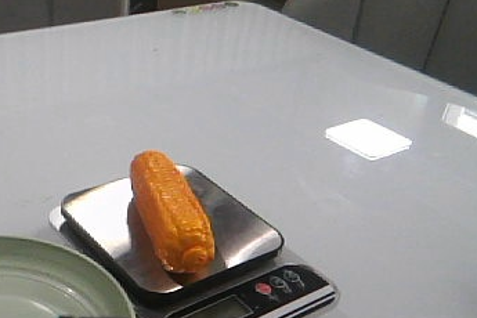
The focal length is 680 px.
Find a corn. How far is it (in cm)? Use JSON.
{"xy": [176, 223], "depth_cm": 46.8}
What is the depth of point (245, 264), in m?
0.502
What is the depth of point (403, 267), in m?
0.576
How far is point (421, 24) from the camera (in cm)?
113.9
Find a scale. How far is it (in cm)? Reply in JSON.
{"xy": [256, 285], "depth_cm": 49.9}
